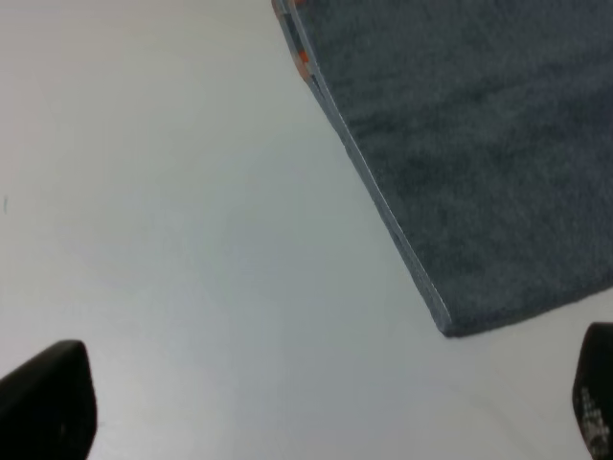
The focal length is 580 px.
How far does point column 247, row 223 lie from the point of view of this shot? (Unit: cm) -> Around 39.5 cm
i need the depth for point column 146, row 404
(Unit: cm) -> Around 33.5 cm
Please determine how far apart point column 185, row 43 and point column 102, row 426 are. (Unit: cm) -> Around 30.3 cm
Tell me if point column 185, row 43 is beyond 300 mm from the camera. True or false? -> True
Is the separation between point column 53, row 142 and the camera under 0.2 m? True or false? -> False
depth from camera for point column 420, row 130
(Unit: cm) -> Around 41.9 cm
